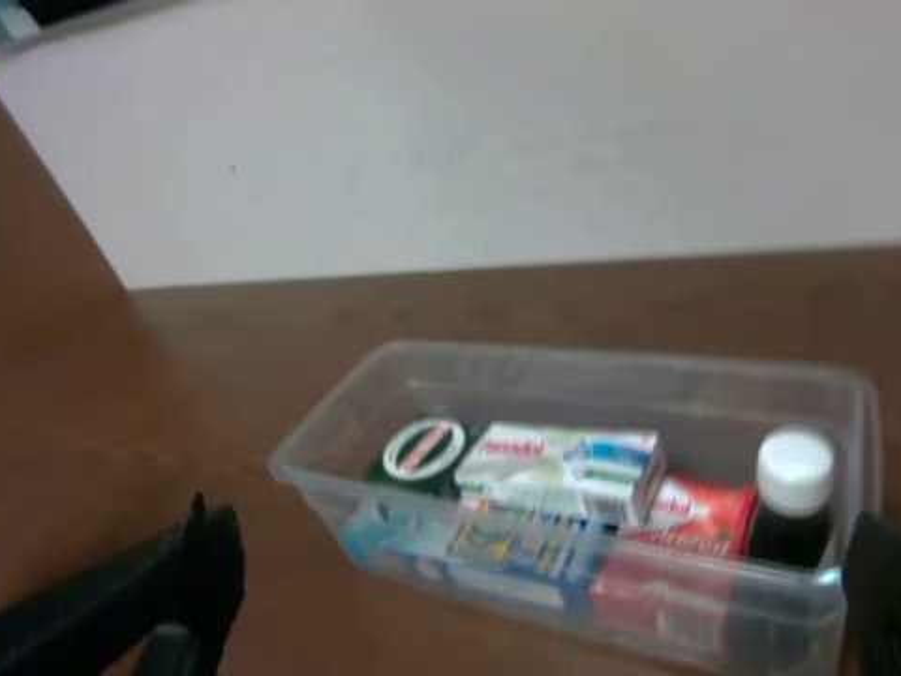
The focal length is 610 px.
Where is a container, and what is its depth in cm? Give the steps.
Location: (712, 402)
Edges: (564, 630), (585, 351)
Size in the image = √((585 - 564)² + (630 - 351)²) = 280 px
Actual size ≈ 15.7 cm
Depth = focal length × actual size / size in the image = 610 × 15.7 / 280 = 34.2 cm
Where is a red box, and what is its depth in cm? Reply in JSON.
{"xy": [663, 603], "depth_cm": 27.4}
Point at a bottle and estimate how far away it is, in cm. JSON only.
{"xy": [793, 524], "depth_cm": 26.2}
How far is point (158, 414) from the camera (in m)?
0.63
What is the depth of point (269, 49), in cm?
67.5
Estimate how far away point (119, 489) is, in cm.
53.5
